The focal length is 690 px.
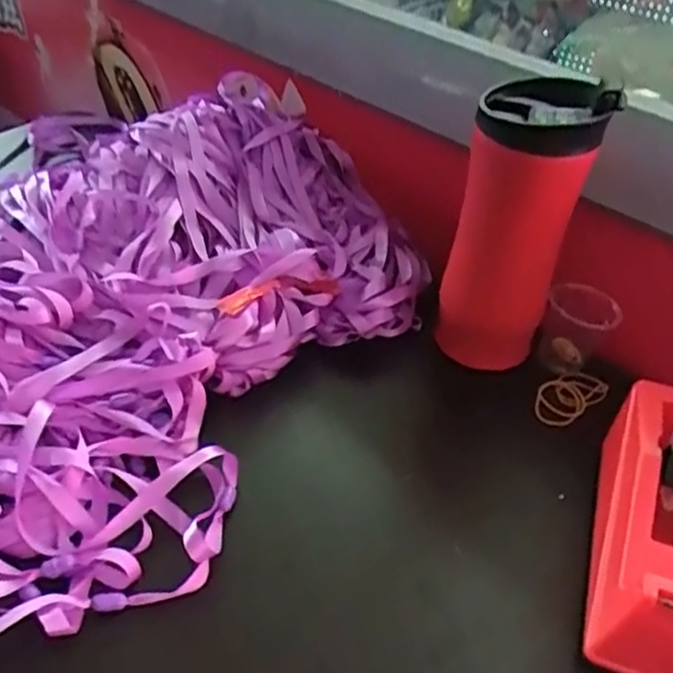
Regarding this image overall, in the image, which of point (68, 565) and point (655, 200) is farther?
point (655, 200)

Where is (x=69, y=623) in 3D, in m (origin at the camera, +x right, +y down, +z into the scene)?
(-0.130, 0.139, 0.336)

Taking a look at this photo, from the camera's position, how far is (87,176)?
572 millimetres

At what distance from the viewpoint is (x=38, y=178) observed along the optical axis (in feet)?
1.890

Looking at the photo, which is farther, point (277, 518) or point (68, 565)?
point (277, 518)

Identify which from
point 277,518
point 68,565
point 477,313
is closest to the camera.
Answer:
point 68,565

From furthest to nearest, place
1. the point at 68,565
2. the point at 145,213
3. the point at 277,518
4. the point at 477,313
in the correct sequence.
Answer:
1. the point at 145,213
2. the point at 477,313
3. the point at 277,518
4. the point at 68,565

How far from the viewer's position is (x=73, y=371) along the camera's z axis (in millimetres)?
439

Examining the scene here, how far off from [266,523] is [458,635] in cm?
12.6

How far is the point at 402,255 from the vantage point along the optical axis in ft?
1.859

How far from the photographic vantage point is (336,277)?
0.513 m

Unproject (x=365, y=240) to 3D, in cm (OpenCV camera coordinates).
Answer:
(2.3, -7.7, 55.4)

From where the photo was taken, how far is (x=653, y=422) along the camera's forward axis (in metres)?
0.384

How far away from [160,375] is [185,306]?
7.6 centimetres

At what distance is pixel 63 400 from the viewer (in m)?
0.424

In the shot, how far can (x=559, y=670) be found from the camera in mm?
360

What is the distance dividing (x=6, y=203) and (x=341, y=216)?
28.9cm

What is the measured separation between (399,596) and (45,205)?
409 mm

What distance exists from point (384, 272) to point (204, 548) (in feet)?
0.815

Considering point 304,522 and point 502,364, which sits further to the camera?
point 502,364

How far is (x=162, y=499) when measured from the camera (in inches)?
15.16

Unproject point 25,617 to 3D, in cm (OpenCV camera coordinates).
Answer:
(-15.0, 13.5, 33.2)

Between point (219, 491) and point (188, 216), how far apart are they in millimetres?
237
